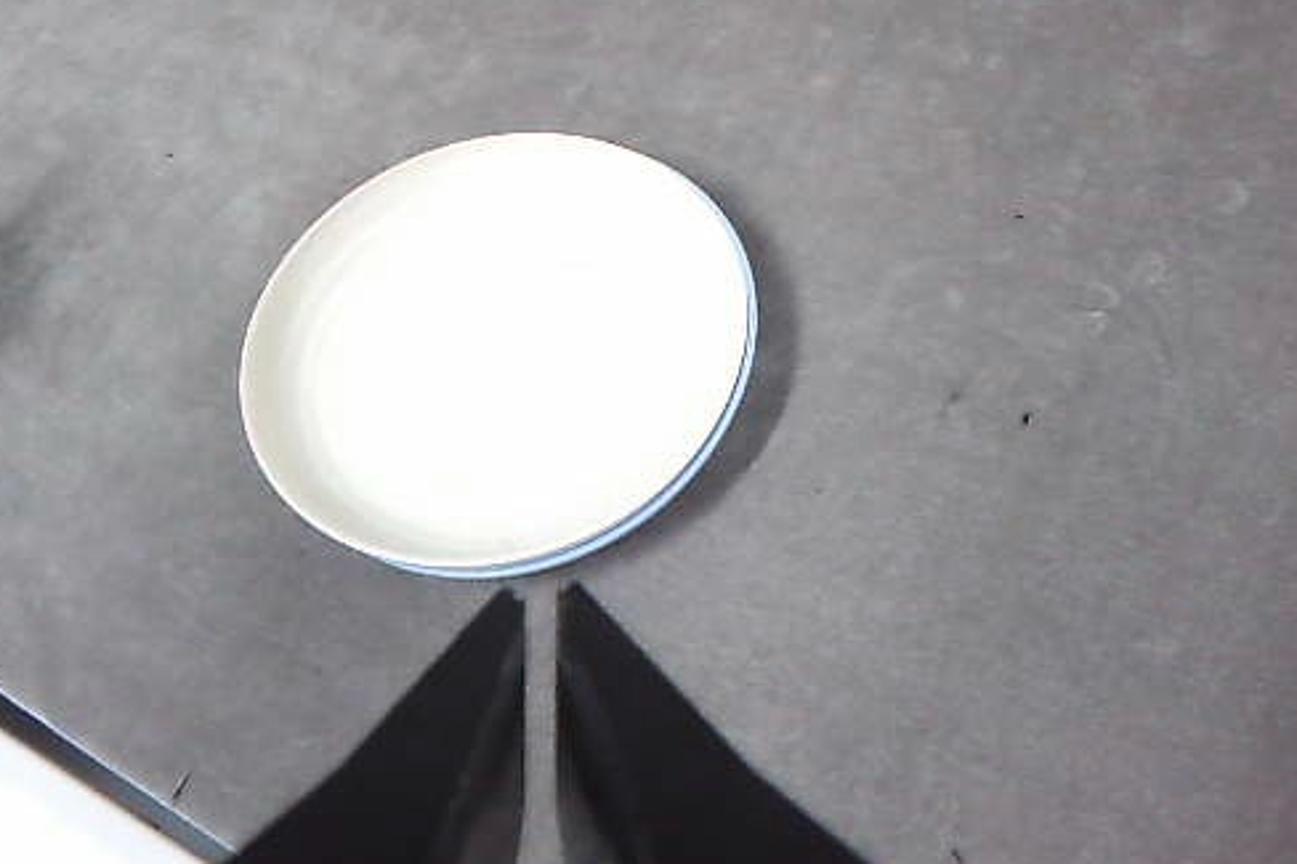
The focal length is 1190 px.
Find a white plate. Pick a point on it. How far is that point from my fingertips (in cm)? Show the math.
Where the fingertips would meet: at (544, 629), depth ≈ 12.3 cm
White plate: at (498, 346), depth ≈ 49.1 cm
Ahead = object depth - fingertip depth = 49.1 - 12.3 = 36.8 cm
Right of the fingertips ≈ -1.6 cm
Down from the fingertips ≈ -2.7 cm
Total distance = √(ahead² + right² + down²) = √(36.8² + (-1.6)² + (-2.7)²) = 36.9 cm
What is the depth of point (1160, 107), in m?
0.469
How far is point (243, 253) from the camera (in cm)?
56.8
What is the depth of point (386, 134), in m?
0.583
